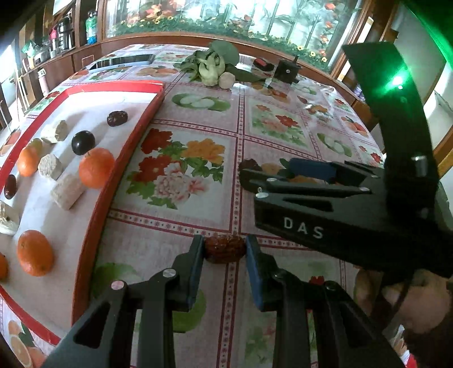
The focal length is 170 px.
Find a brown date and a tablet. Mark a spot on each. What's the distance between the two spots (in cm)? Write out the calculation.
Brown date: pixel (225, 249), depth ~ 10.9 cm
Tablet: pixel (122, 61), depth ~ 27.2 cm
Gap in the image plane ~ 43.6 cm
Depth gap = 27.2 - 10.9 = 16.3 cm
Distance = sqrt(gap in the image plane**2 + depth gap**2) = sqrt(43.6**2 + 16.3**2) = 46.5 cm
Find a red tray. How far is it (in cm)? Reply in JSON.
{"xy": [120, 162], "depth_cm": 11.8}
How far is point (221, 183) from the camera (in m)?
0.159
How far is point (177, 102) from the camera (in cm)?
21.5
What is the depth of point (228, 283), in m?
0.116
